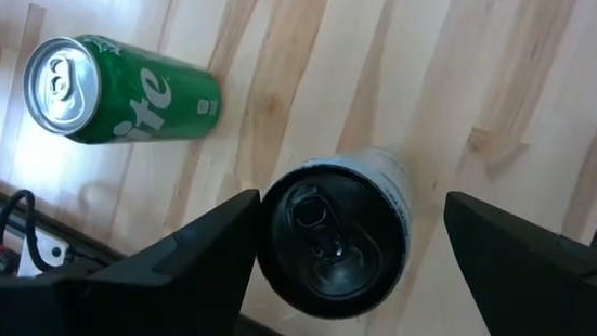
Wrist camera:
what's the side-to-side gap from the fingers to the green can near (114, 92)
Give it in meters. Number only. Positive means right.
-0.126
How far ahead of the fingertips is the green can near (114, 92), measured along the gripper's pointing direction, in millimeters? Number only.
94
